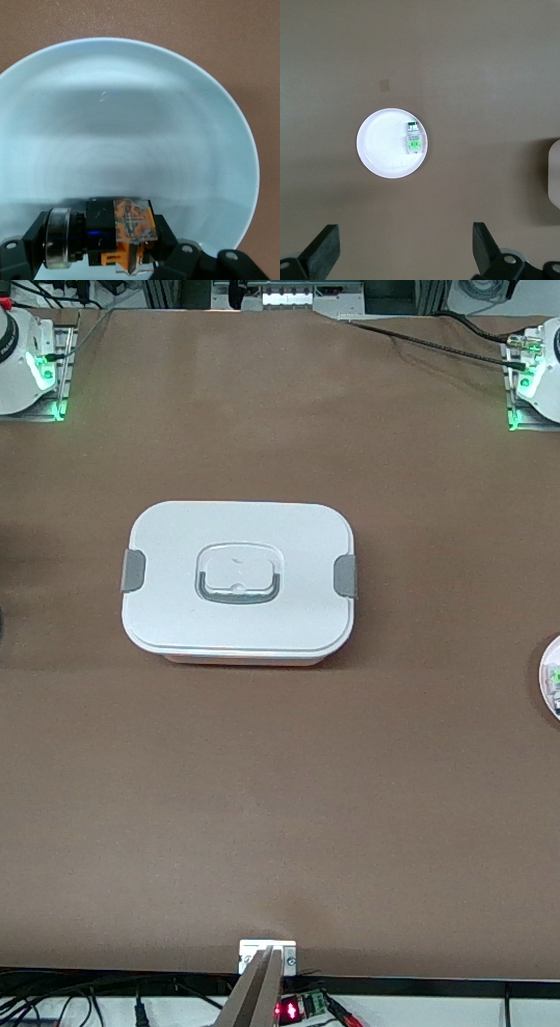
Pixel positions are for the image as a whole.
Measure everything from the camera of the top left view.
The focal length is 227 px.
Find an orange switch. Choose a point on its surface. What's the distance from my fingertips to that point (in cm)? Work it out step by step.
Where the fingertips would meet: at (104, 222), depth ≈ 16.4 cm
Orange switch: at (126, 227), depth ≈ 13.2 cm
Forward = object depth - fingertip depth = 13.2 - 16.4 = -3.2 cm
Right of the fingertips ≈ 1.5 cm
Down from the fingertips ≈ -0.9 cm
Total distance = √(forward² + right² + down²) = √((-3.2)² + 1.5² + (-0.9)²) = 3.6 cm
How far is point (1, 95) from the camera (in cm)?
12.1
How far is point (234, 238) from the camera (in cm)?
15.2
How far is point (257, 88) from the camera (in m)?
0.141
